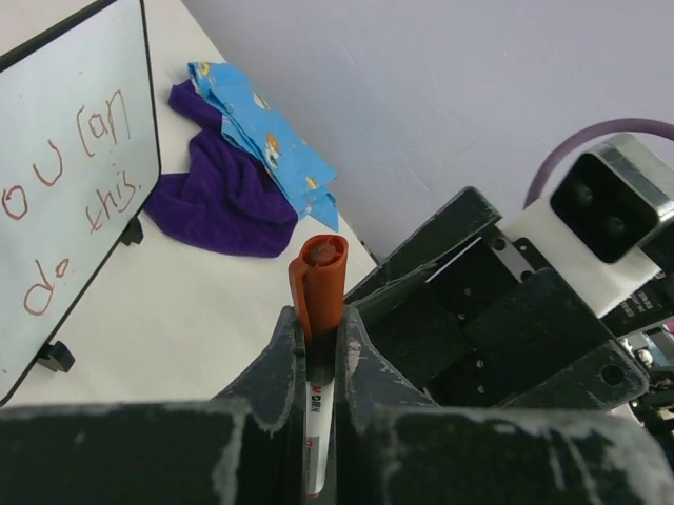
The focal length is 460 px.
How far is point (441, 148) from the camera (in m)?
0.79
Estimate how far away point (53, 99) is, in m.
0.30
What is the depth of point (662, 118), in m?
0.65
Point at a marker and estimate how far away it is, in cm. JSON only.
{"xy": [316, 268], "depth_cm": 10.7}
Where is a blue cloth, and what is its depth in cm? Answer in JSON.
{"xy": [257, 130], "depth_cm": 69.5}
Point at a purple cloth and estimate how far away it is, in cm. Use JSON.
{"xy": [217, 205], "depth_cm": 58.0}
